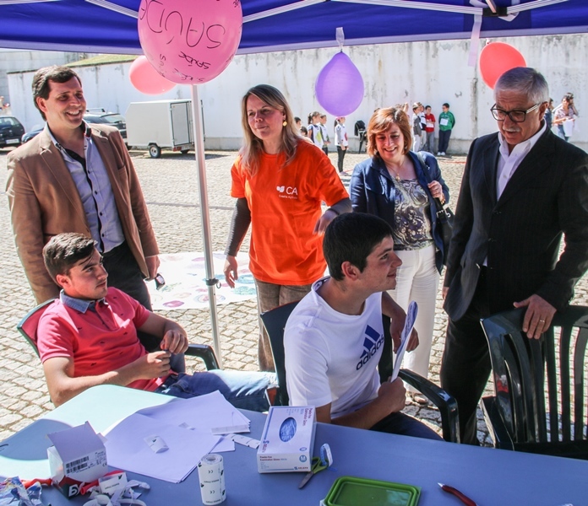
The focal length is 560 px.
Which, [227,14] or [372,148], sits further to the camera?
[372,148]

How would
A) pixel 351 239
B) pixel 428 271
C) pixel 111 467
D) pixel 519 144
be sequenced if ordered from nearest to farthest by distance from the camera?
pixel 111 467 < pixel 351 239 < pixel 519 144 < pixel 428 271

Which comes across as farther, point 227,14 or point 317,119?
point 317,119

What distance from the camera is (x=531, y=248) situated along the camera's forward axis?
250cm

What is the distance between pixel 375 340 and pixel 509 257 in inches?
30.4

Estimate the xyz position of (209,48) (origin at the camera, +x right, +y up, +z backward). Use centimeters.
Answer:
(-40, 99, -269)

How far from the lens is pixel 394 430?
2230 millimetres

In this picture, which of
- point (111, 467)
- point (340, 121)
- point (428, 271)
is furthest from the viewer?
point (340, 121)

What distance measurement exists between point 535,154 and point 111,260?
2.30m

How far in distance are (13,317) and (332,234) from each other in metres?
4.46

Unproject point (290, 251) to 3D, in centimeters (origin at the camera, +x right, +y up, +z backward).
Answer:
(-2, 1, -325)

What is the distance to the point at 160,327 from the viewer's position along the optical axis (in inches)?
114

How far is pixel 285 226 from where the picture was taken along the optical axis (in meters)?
3.24

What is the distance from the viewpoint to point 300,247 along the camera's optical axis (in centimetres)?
325

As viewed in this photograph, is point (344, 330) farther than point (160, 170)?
No

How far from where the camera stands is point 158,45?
2.65 meters

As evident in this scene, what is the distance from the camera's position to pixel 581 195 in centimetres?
235

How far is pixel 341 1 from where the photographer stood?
3.21 metres

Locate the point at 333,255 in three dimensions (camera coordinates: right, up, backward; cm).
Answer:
(15, -1, -213)

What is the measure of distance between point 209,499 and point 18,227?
204 centimetres

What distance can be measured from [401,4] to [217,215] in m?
7.08

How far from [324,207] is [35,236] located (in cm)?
687

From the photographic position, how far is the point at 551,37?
54.4 ft
